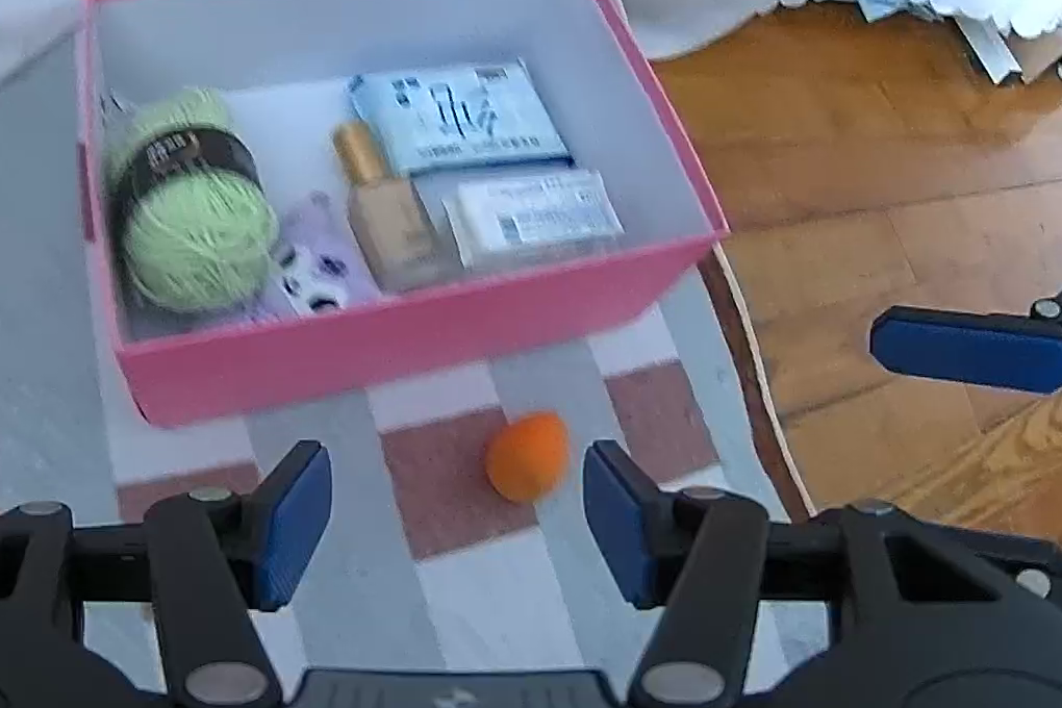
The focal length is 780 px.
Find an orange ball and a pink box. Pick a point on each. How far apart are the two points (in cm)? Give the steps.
Orange ball: pixel (526, 455), depth ≈ 37.0 cm
Pink box: pixel (401, 344), depth ≈ 35.3 cm
Difference in the image plane ≈ 8.1 cm
Depth difference = 37.0 − 35.3 = 1.7 cm
Distance = √(difference in the image plane² + depth difference²) = √(8.1² + 1.7²) = 8.3 cm
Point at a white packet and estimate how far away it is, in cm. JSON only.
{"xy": [536, 224], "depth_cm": 40.4}
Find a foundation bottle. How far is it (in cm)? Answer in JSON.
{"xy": [390, 219], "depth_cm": 41.4}
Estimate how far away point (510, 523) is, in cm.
38.9
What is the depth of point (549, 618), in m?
0.370
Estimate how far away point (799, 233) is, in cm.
53.9
